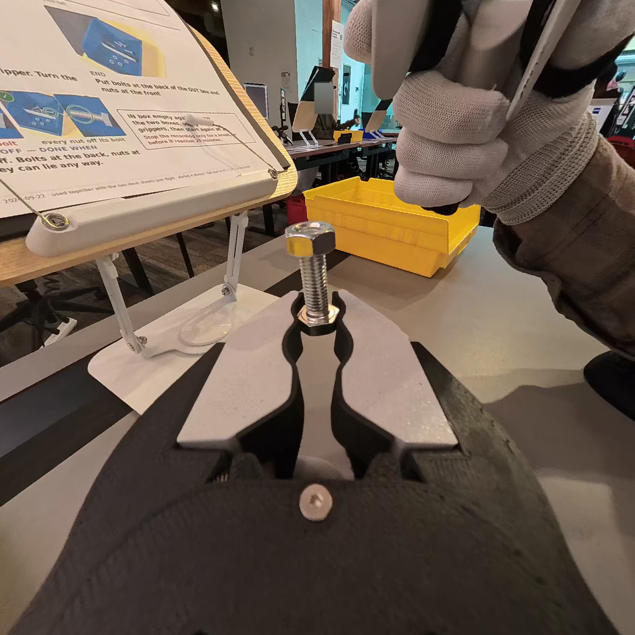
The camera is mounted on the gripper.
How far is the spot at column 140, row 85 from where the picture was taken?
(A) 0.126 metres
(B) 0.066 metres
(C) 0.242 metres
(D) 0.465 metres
C
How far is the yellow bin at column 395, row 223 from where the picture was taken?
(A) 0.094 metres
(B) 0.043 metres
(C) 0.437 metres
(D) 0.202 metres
C
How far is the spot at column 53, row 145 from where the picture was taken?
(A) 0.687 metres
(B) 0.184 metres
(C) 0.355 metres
B
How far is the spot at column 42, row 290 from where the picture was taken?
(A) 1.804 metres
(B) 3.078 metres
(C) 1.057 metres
A
